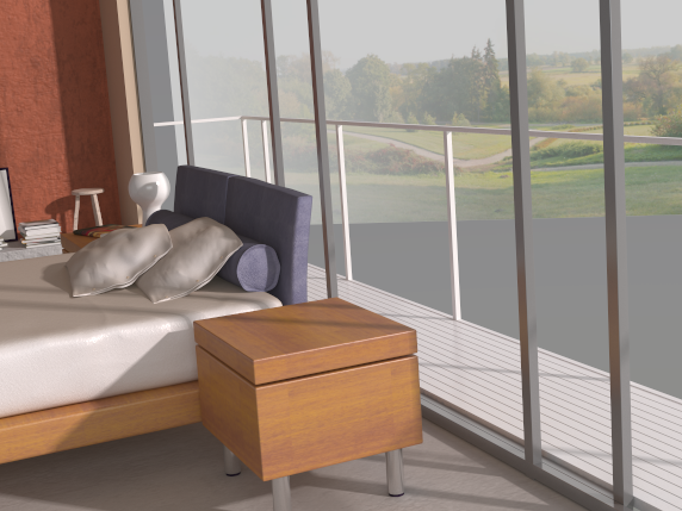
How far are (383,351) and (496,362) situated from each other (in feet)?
4.71

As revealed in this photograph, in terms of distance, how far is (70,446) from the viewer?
12.1 feet

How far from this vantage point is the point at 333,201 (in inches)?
992

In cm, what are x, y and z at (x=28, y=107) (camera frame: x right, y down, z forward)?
(-235, -111, 802)

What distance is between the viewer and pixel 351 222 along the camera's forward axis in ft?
82.6

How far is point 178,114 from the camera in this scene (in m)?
25.8

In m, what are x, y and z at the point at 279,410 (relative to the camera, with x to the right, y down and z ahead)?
(-0.19, 0.47, 3.26)

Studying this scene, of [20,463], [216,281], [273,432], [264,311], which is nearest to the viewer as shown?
[273,432]

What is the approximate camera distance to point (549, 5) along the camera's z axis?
23.0m

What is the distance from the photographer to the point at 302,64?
24.8 metres

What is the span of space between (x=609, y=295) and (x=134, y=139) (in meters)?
5.31

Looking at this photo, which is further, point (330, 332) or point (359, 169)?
point (359, 169)

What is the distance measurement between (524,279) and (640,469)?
0.72 metres

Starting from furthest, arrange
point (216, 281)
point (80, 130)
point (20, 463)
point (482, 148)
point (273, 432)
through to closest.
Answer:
point (482, 148) > point (80, 130) > point (216, 281) > point (20, 463) > point (273, 432)

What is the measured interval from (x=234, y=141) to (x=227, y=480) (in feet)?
72.8

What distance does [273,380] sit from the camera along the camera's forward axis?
10.6 ft

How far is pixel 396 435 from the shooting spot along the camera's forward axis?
136 inches

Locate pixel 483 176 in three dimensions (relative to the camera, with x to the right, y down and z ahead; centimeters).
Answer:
(328, -181, 2417)

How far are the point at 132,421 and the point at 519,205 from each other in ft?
5.07

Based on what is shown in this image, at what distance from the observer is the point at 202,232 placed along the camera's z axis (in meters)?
4.38

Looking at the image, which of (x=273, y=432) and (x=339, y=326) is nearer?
(x=273, y=432)

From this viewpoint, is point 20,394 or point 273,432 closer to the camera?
point 273,432

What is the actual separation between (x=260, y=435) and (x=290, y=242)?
1051 millimetres
